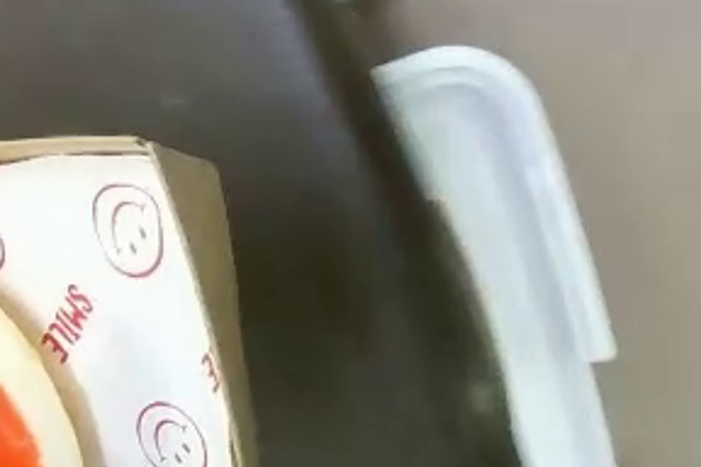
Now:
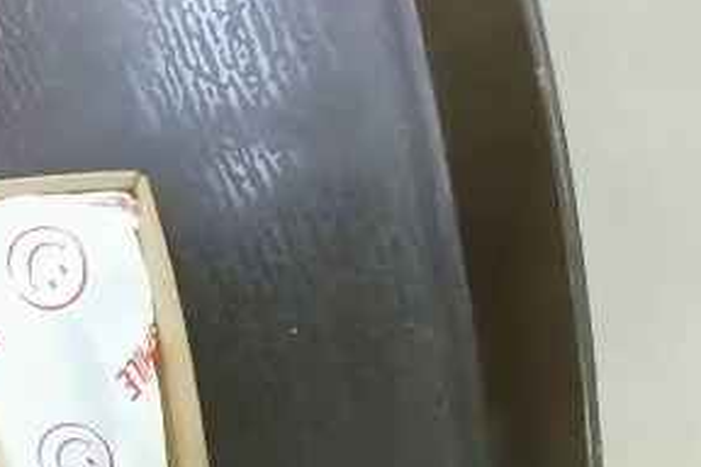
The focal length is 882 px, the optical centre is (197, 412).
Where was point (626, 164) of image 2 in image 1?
out of view
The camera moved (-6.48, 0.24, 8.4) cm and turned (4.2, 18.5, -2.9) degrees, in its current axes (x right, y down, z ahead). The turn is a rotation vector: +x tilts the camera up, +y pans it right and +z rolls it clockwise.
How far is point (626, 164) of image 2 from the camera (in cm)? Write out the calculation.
Match in image 1: out of view, so can't triangulate
Estimated depth ≈ 37.4 cm
